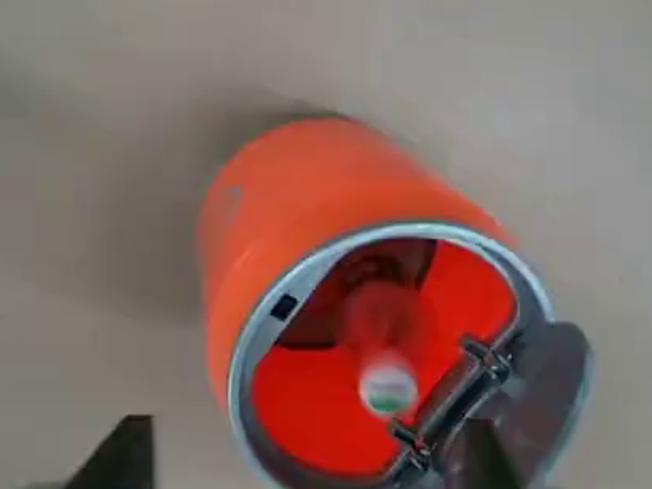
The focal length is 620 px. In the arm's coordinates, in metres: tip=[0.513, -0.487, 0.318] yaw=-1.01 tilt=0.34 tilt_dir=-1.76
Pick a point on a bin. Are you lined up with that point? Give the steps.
Bin: pixel (310, 244)
Going straight down, the gripper lands at: (251, 235)
Offset right in the picture ≈ 0.022 m
Offset up in the picture ≈ 0.006 m
Picture right, in the arm's axes = (cos(yaw), sin(yaw)) = (cos(-1.01), sin(-1.01)) = (0.532, -0.847)
Picture up, in the arm's axes = (-sin(yaw), cos(yaw)) = (0.847, 0.532)
Move = offset right · picture right + offset up · picture up = 0.022 · (0.532, -0.847) + 0.006 · (0.847, 0.532) = (0.017, -0.015) m
Target = tip + move = (0.513, -0.487) + (0.017, -0.015) = (0.530, -0.502) m
Length of the move = √(0.017² + (-0.015)²) = 0.023 m
Lined up (within 0.02 m)? 0.023 ≥ 0.02, so no
